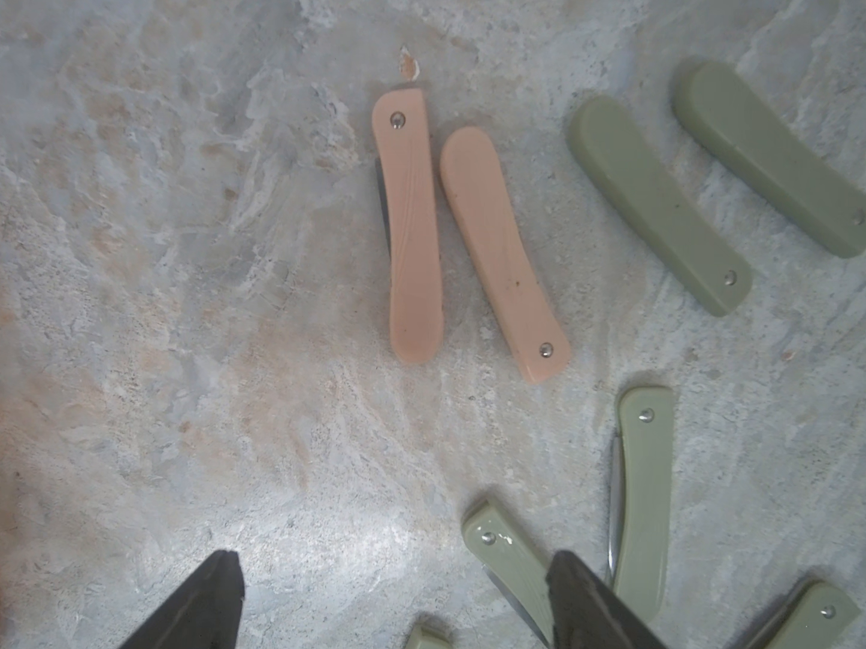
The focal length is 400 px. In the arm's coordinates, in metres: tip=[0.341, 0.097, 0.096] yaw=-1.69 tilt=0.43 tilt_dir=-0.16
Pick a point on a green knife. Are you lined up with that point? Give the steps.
Green knife: pixel (508, 555)
Where the gripper would land: (391, 449)
Gap right in the picture ≈ 0.051 m
Gap up in the picture ≈ -0.041 m
Picture right, in the arm's axes = (cos(yaw), sin(yaw)) = (cos(-1.69), sin(-1.69)) = (-0.119, -0.993)
Picture up, in the arm's axes = (-sin(yaw), cos(yaw)) = (0.993, -0.119)
Move = gap right × picture right + gap up × picture up = 0.051 × (-0.119, -0.993) + (-0.041) × (0.993, -0.119) = (-0.047, -0.046) m
New position = tip + move = (0.341, 0.097) + (-0.047, -0.046) = (0.294, 0.051) m
Length of the move = √((-0.047)² + (-0.046)²) = 0.066 m
Lined up (within 0.02 m)? 0.066 ≥ 0.02, so no
